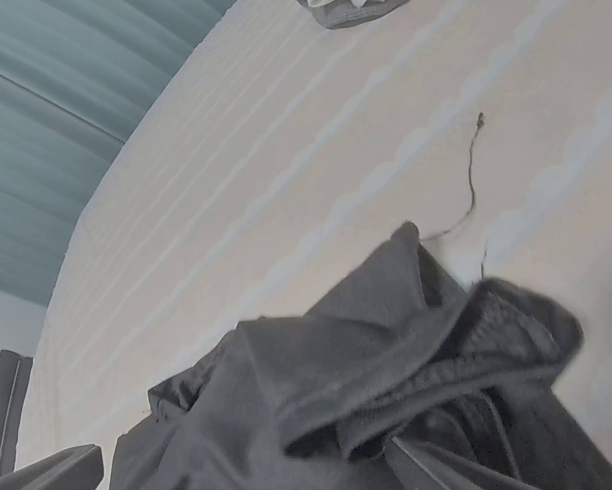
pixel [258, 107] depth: 358 millimeters
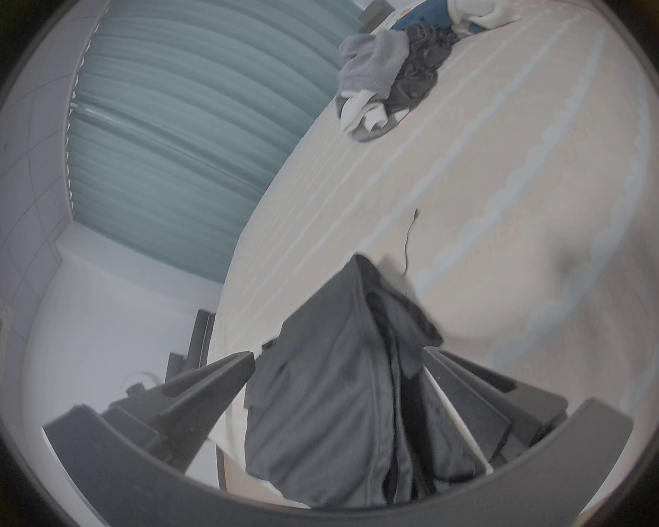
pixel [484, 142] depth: 115 millimeters
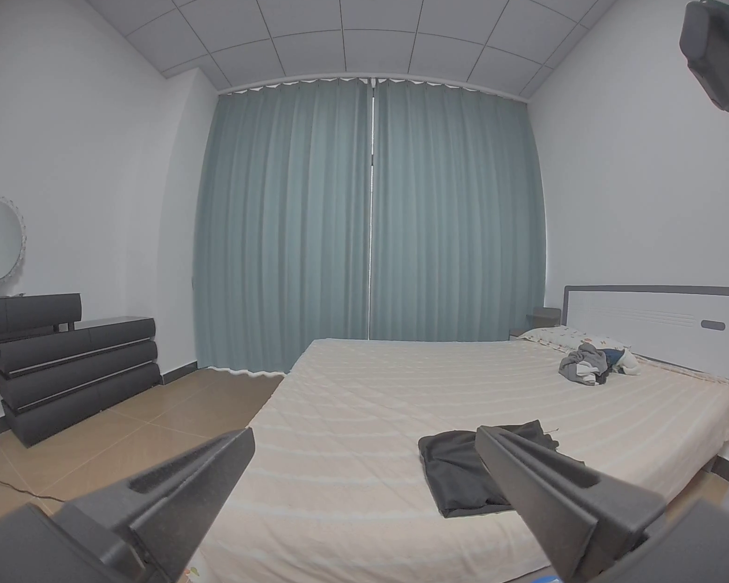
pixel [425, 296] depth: 2011 millimeters
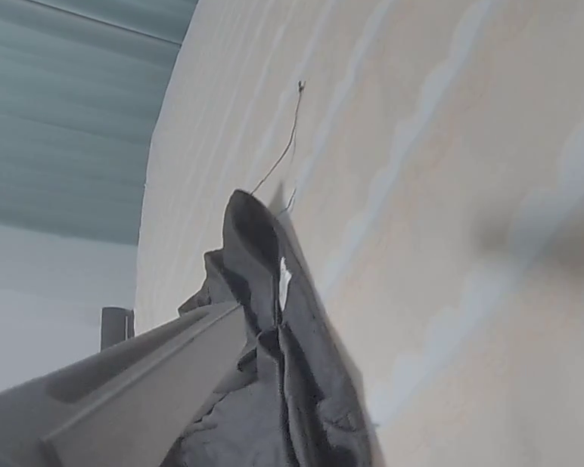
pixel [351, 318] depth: 204 millimeters
